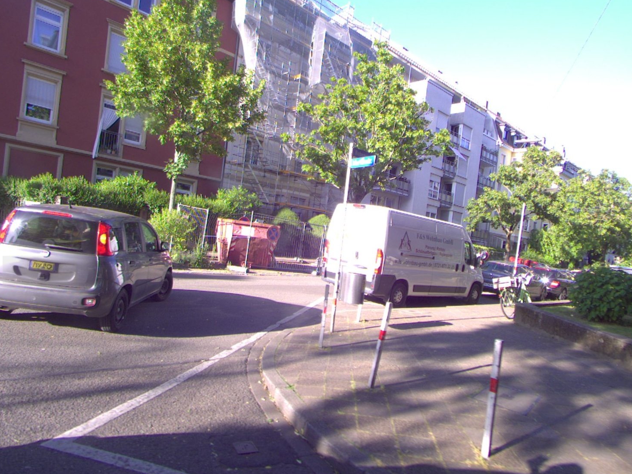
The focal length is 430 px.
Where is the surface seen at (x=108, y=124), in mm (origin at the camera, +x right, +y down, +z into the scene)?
(-10428, -5440, 21869)

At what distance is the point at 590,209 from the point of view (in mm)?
47653

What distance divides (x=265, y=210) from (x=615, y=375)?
2412 centimetres

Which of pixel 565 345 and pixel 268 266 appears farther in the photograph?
pixel 268 266

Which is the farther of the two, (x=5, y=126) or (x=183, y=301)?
(x=5, y=126)

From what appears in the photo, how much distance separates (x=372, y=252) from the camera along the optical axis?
1049cm

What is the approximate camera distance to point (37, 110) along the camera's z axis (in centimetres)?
2470

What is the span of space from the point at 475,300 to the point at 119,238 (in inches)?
443

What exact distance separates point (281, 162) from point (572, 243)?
38898mm

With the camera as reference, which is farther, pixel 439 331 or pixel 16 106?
pixel 16 106

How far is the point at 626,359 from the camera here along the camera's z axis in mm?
6435

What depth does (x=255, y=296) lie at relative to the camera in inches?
398

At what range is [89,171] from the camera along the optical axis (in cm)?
2146

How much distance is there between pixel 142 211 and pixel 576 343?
55.5 ft

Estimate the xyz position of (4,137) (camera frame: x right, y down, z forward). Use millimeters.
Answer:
(-13571, -4148, 19064)

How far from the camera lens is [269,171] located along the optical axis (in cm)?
2712

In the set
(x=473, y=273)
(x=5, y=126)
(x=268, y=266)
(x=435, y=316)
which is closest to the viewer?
(x=435, y=316)

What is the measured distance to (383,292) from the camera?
410 inches

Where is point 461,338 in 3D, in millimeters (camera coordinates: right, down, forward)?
(2625, 1770, 7572)

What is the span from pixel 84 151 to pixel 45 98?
2.65 meters

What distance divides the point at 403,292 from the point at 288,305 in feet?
10.4

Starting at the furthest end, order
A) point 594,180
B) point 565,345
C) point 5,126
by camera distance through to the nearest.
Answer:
point 594,180 > point 5,126 > point 565,345

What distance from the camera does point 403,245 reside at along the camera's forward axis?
423 inches
